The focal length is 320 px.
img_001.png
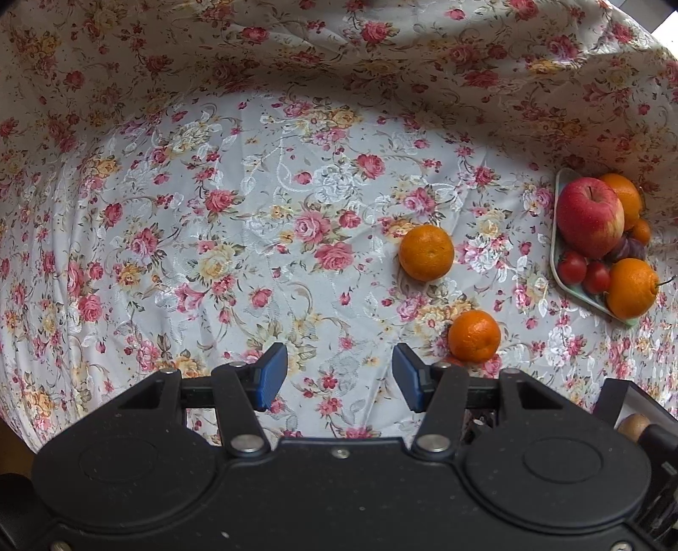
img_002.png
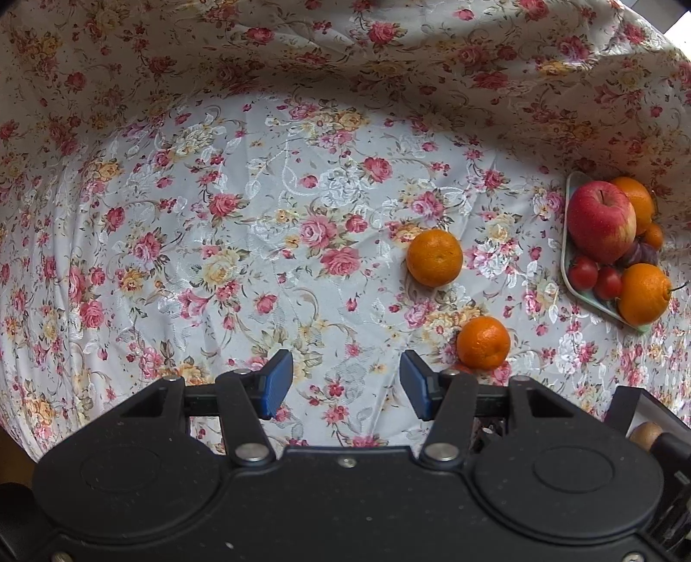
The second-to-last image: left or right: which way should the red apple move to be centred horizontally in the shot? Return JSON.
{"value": "left"}

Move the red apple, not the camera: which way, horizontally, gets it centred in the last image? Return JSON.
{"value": "left"}

